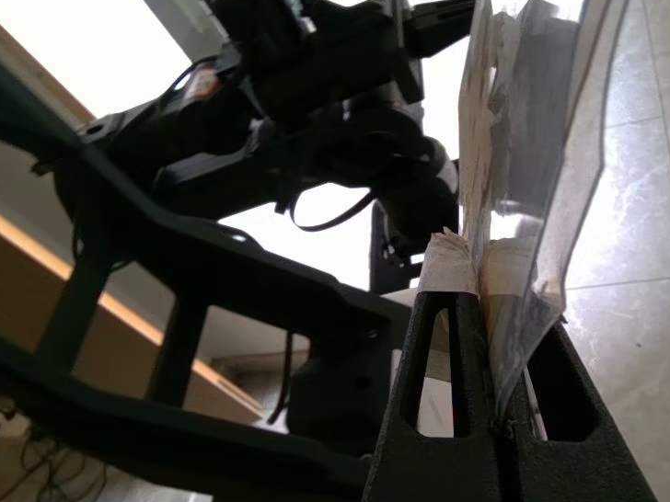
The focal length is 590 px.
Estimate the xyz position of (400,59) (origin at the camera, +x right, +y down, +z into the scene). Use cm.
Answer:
(5.2, -15.0, 47.1)

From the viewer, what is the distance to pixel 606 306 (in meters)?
1.442

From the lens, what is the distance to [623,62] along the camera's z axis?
1.952m

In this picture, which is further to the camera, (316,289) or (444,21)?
(444,21)

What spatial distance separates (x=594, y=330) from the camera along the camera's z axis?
1421 millimetres

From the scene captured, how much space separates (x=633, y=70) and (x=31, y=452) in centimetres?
248.0

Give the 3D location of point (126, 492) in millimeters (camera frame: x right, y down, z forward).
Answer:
(-618, 724, 1865)

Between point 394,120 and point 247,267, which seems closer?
point 247,267

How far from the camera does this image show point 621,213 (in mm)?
1591

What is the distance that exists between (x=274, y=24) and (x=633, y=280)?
4.245 feet

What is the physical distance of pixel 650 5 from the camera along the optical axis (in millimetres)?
2063

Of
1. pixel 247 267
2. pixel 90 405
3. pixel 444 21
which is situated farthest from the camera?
pixel 444 21

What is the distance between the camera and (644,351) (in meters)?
1.318

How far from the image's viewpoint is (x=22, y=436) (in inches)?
92.31

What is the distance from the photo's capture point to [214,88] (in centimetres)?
52.8

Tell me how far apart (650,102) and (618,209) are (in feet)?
1.445

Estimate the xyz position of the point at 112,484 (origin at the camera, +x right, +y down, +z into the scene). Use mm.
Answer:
(-675, 719, 1917)

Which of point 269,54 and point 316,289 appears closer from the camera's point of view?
point 316,289

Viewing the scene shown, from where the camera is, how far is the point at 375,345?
27.4 centimetres

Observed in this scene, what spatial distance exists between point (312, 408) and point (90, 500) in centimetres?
196.3

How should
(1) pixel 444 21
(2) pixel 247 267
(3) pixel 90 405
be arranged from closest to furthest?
(3) pixel 90 405 → (2) pixel 247 267 → (1) pixel 444 21

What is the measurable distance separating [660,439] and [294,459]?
124.5cm

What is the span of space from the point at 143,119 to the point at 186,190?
0.074 meters
